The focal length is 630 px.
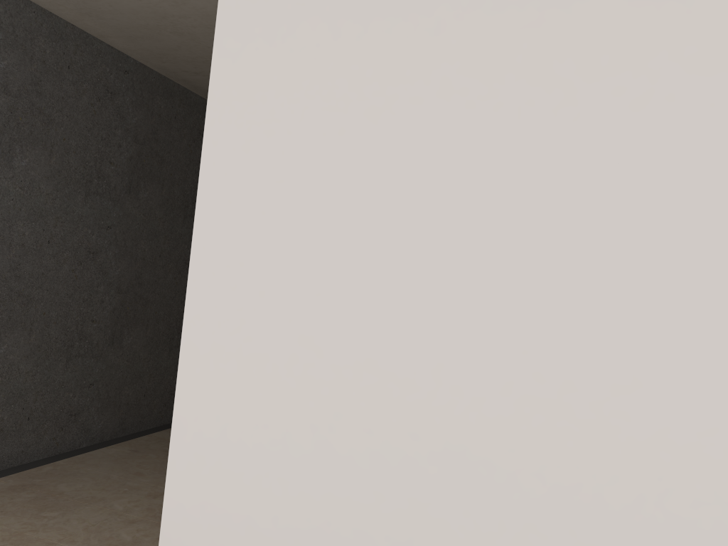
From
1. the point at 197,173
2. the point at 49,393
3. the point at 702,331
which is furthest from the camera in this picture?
the point at 197,173

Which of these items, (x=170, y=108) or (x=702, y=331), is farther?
(x=170, y=108)

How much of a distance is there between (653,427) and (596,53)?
86cm

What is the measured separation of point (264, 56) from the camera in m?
1.75

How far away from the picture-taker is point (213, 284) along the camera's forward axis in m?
1.76

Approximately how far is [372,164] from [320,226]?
212mm

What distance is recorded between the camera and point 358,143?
1.65 meters

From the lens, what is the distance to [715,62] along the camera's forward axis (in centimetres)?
138

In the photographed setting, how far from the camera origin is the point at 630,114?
144 cm

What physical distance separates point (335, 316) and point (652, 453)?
2.63 feet

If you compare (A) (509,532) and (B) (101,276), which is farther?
(B) (101,276)

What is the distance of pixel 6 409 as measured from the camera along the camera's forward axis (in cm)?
340

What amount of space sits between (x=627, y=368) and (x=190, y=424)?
115cm

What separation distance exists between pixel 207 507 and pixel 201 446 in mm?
167

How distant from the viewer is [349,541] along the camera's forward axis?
159 cm

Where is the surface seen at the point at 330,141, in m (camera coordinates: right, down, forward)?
(-0.09, -0.35, 1.67)

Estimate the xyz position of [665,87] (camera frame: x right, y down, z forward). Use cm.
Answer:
(68, -42, 141)

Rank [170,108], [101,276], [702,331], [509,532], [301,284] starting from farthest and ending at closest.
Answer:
[170,108] → [101,276] → [301,284] → [509,532] → [702,331]

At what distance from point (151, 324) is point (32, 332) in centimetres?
103

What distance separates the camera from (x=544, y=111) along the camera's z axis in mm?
1496

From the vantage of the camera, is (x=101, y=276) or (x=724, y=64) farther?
(x=101, y=276)

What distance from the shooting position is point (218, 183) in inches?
69.9

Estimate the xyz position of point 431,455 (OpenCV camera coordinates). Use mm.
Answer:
(164, 445, 1540)
